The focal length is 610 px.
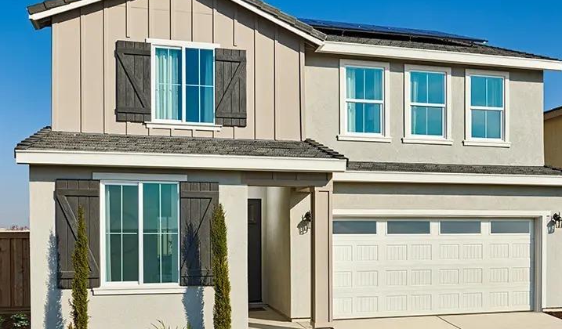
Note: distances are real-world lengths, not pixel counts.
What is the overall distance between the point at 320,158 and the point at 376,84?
3195 millimetres

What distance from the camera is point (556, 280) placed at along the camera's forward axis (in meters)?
13.1

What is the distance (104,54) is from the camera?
34.7 feet

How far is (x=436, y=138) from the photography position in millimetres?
13006

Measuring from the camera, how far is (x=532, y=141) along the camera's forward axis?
13.7m

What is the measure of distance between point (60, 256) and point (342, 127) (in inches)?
233

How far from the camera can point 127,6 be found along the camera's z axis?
10.7m

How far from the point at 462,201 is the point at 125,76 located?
23.6 feet

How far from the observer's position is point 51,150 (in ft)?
30.3

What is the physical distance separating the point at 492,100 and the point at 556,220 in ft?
9.70

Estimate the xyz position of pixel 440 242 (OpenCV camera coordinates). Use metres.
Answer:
(3.34, 1.64, 12.65)

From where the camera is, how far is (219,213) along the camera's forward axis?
984cm

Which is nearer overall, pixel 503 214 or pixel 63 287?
pixel 63 287

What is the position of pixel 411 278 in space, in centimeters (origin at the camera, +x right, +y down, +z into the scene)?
(270, 235, 1247)

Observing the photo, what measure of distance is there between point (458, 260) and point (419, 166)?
2.19 meters

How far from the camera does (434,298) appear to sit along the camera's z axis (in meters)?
12.6

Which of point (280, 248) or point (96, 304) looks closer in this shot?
point (96, 304)

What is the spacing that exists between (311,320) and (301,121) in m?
3.64

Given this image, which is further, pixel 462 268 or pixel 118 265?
pixel 462 268

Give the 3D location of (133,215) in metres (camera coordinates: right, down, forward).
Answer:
(-2.40, 0.82, 9.99)

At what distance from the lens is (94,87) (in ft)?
34.4
